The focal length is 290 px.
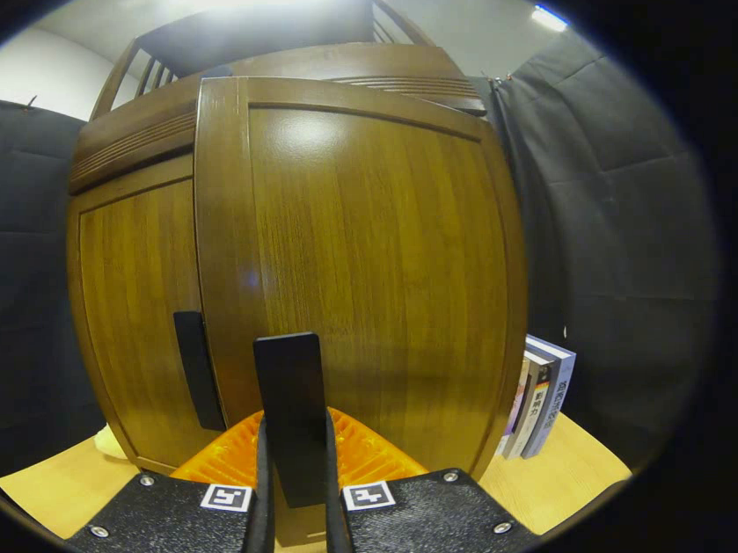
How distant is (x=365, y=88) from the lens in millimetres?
179

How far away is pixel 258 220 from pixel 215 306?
0.06 meters

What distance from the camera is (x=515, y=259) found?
0.24 m

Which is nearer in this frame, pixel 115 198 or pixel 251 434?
pixel 251 434

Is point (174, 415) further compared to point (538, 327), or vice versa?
point (538, 327)

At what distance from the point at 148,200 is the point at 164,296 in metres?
0.12

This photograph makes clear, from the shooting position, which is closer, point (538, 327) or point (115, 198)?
point (115, 198)

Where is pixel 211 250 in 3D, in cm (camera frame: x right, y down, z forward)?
(-8.7, -1.8, 13.9)

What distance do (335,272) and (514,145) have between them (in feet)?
3.72

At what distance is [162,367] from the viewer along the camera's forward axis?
23.3cm

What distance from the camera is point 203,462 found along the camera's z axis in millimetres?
69

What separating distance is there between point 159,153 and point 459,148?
11.97 inches

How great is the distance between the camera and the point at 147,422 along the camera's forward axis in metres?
0.23

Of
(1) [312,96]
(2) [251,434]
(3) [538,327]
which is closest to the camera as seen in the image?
(2) [251,434]

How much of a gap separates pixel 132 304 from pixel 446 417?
13.70 inches

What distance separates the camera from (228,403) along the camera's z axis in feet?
0.46

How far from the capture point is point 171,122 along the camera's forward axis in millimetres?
221

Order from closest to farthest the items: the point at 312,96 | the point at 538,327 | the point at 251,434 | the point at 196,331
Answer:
the point at 251,434
the point at 312,96
the point at 196,331
the point at 538,327

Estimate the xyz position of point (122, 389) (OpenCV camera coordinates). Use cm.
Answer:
(-30.3, 16.8, 23.0)

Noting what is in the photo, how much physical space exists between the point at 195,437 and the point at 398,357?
27.2 centimetres

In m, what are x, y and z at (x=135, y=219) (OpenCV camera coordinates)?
(-0.247, -0.076, 0.224)

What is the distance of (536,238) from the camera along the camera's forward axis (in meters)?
0.89

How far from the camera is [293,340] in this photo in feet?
0.42
